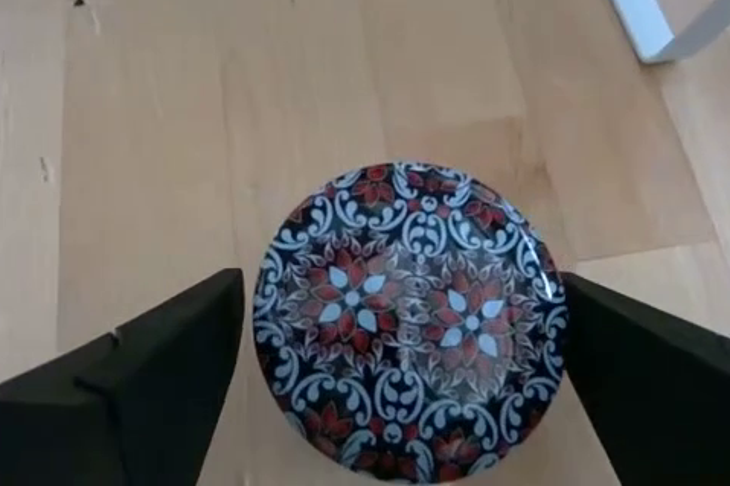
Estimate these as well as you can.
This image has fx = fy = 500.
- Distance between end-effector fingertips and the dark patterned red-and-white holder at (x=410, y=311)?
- 17 millimetres
